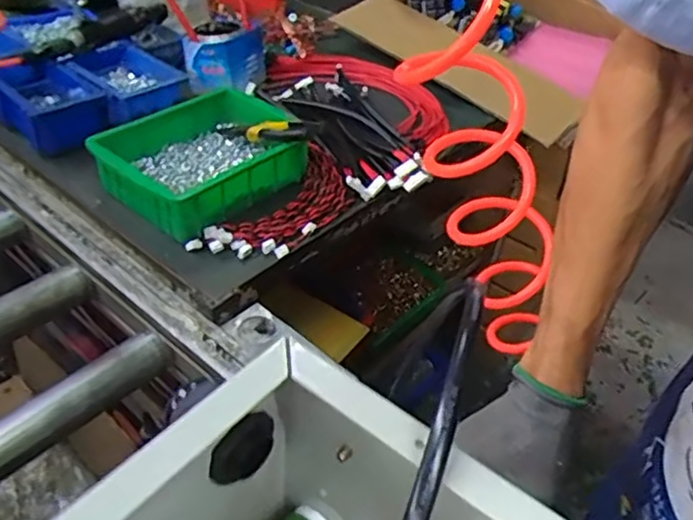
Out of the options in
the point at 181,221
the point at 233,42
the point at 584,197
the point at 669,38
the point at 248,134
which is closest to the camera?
the point at 669,38

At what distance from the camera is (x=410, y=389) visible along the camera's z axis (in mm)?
1492

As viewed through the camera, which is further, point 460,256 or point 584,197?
point 460,256

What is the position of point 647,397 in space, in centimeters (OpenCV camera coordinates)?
(77.3, 35.2, 160.9)

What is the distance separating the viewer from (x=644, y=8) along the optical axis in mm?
353

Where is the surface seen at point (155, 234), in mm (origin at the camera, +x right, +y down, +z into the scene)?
(-228, -31, 750)

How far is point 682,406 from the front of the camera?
478mm

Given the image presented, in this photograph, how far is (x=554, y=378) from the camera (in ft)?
1.500

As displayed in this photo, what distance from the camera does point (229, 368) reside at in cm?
63.1

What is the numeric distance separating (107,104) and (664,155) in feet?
2.266

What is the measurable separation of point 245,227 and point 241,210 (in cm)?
5.0

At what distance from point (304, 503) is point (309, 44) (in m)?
1.020

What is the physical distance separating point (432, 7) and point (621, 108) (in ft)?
3.249

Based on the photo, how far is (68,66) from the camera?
35.20 inches

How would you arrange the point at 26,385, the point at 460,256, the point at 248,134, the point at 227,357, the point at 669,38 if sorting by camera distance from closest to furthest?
the point at 669,38
the point at 227,357
the point at 248,134
the point at 26,385
the point at 460,256

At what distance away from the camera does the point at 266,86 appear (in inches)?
40.55

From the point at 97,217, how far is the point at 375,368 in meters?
0.576

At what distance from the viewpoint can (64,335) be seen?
3.502 ft

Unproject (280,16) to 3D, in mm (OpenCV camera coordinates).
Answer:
(-128, -469, 1208)

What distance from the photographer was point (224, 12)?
3.861 feet

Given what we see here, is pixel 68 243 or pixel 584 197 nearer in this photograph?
pixel 584 197

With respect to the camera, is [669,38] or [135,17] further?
[135,17]

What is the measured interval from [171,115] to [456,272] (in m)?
0.682
